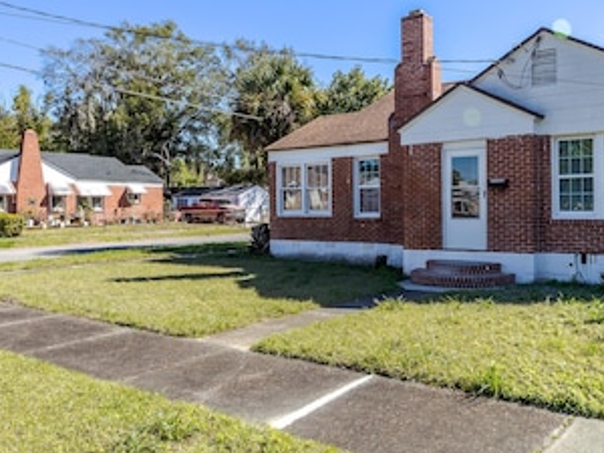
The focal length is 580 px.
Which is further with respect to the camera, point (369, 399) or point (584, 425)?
point (369, 399)

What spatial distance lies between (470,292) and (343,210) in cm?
599

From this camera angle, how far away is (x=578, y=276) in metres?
10.2

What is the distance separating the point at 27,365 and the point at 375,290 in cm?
608

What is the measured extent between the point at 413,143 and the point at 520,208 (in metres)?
2.75

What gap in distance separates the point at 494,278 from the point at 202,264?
8.67 meters

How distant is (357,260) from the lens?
599 inches

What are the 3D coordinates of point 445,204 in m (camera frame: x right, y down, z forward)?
(3.04, -0.47, 11.80)

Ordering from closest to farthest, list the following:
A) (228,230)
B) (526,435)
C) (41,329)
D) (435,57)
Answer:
1. (526,435)
2. (41,329)
3. (435,57)
4. (228,230)

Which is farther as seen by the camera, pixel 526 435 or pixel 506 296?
pixel 506 296

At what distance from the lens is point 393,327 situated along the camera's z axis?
7.69 metres

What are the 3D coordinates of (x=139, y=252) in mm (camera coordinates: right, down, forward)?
(-5602, 895, 21649)

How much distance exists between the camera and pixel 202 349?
7.40 m

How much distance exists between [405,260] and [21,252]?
16.5 metres

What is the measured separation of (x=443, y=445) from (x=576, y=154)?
796cm

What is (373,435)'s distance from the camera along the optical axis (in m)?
4.52

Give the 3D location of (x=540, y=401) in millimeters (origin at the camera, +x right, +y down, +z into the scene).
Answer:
(2094, 1531, 4886)

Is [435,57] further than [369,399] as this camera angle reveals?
Yes

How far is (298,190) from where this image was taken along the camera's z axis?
1684cm

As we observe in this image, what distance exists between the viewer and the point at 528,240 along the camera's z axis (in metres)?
10.6

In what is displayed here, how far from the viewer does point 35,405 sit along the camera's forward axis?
549 centimetres

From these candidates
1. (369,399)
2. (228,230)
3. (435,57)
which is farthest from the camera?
(228,230)

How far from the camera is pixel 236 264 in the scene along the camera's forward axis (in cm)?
1597
